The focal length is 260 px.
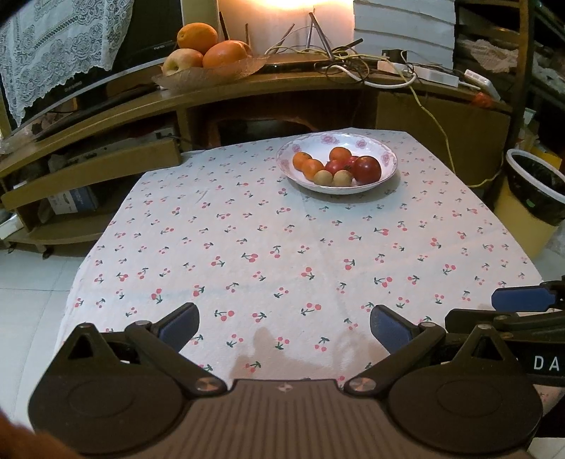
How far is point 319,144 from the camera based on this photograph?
0.436m

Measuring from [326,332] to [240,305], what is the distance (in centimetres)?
8.4

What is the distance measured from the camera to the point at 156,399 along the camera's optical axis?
49 mm

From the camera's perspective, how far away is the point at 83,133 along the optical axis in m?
0.386

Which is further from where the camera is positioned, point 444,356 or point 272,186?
point 272,186

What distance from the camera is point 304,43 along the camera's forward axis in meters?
0.674

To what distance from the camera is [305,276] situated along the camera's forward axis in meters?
0.263

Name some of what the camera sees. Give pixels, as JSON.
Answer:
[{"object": "floral bowl", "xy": [382, 176]}]

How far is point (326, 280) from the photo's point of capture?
0.843 ft

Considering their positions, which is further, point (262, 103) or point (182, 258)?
point (262, 103)

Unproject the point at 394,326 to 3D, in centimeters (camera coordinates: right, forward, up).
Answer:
(5.0, 10.9, -3.7)

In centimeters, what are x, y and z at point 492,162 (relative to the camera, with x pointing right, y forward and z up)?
(59.6, 55.0, 23.6)

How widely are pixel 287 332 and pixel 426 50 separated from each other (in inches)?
38.48

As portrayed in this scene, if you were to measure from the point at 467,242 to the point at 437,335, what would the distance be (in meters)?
0.257

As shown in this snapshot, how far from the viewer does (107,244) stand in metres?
0.313

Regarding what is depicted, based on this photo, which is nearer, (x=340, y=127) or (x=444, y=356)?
(x=444, y=356)

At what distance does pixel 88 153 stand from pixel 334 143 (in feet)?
1.818

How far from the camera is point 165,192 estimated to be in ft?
1.312
